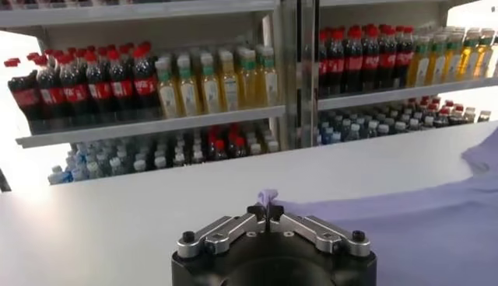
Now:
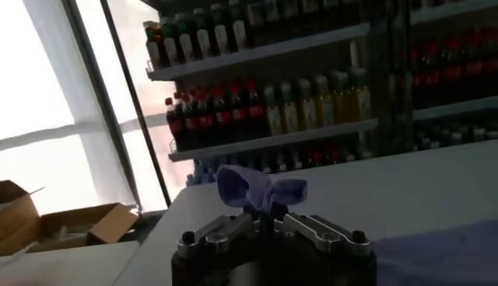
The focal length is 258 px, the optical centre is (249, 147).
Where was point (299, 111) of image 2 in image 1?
[200, 91]
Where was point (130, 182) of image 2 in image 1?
out of view
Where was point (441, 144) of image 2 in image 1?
[342, 135]
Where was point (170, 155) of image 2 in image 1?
[18, 140]
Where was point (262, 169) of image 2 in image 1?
[155, 158]
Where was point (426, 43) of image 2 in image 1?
[334, 29]
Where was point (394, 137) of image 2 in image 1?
[300, 127]
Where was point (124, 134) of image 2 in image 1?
out of view
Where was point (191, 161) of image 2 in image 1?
[66, 147]
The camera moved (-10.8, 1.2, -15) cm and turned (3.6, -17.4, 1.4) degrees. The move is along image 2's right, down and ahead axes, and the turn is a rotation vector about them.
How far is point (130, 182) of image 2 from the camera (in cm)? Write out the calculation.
In image 1: out of view, so can't triangulate
Estimated depth ≈ 197.3 cm
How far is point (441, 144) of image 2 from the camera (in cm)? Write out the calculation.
In image 1: (342, 135)
Lens distortion: small
Corrected for the turn = (342, 135) rotated by (-3.6, 17.4, -1.4) degrees = (445, 147)
Parallax in x = 445 - 441 = 4 px, too small to triangulate
Estimated depth ≈ 106.7 cm
